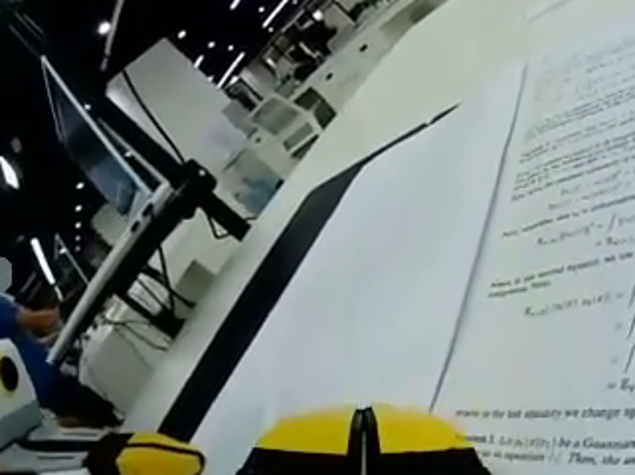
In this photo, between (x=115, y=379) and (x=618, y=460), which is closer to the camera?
(x=618, y=460)

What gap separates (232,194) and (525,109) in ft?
13.823

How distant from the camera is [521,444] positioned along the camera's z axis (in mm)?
81

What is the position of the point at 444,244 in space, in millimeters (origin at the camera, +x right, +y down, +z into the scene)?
(54, 3, 175)

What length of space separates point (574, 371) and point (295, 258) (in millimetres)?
274

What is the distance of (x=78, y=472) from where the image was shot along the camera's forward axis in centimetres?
17.4

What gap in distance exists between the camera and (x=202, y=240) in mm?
1987

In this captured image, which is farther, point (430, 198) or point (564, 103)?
point (430, 198)

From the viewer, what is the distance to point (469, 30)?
0.460m

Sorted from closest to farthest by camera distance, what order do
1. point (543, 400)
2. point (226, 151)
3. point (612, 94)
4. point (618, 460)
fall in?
point (618, 460) < point (543, 400) < point (612, 94) < point (226, 151)

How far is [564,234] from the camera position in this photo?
0.384ft

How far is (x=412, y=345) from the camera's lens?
144 millimetres

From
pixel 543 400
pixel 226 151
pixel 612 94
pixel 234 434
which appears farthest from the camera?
pixel 226 151

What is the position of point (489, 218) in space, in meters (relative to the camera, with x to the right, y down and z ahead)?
(0.069, -0.008, 0.159)

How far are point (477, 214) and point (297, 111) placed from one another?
314.9 cm

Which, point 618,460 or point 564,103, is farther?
point 564,103

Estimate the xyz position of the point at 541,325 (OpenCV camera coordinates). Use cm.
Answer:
(6.1, 2.5, 10.2)

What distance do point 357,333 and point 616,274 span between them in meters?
0.115

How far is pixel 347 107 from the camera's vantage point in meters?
0.752

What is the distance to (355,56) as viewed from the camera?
252.9 cm

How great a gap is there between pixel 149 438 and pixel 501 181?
0.242m

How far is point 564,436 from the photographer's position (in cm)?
7.3

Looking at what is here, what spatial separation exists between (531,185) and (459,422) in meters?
0.098
